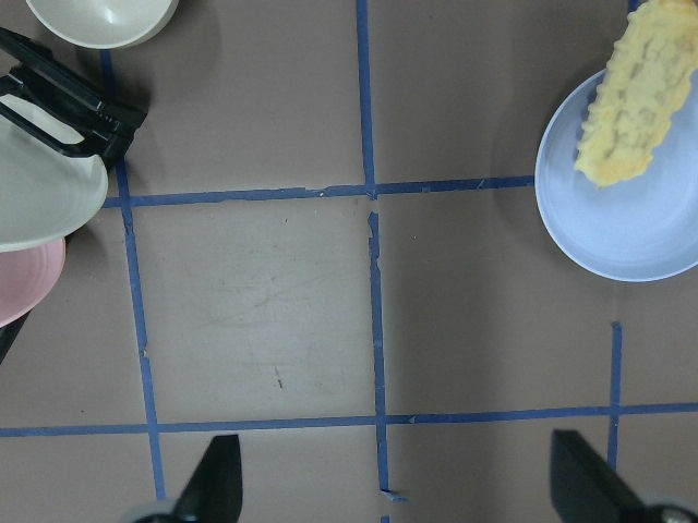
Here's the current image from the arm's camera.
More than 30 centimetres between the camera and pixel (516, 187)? yep
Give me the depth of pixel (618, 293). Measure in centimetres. I'd say 50.1 centimetres.
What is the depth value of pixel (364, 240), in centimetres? I'd estimate 49.7 centimetres.
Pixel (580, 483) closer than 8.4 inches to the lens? yep
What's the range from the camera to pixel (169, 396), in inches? Close to 20.9 inches.
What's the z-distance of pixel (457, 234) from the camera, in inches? Somewhere near 19.5 inches.
